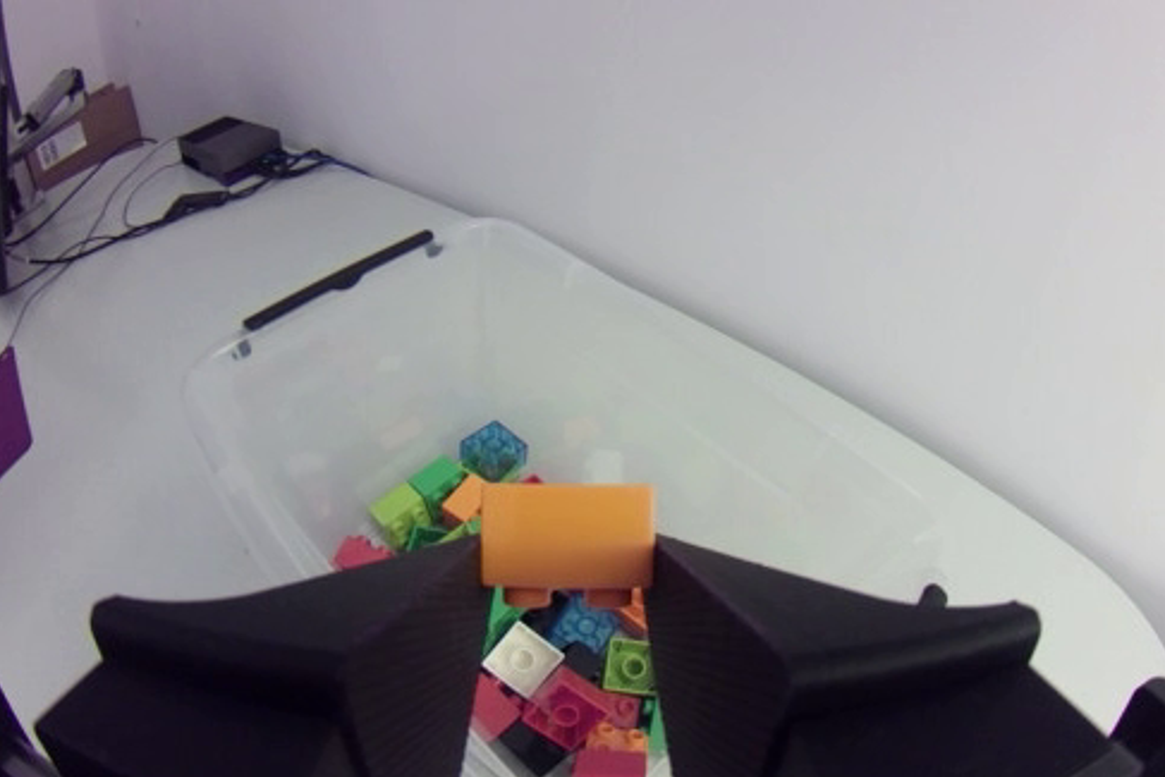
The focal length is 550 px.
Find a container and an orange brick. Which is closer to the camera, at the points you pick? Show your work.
Container: at (486, 331), depth ≈ 30.5 cm
Orange brick: at (565, 536), depth ≈ 9.2 cm
Depths: 9.2 < 30.5
Closer: orange brick
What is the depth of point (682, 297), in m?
0.54
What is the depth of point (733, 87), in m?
0.38
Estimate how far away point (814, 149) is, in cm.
37.2
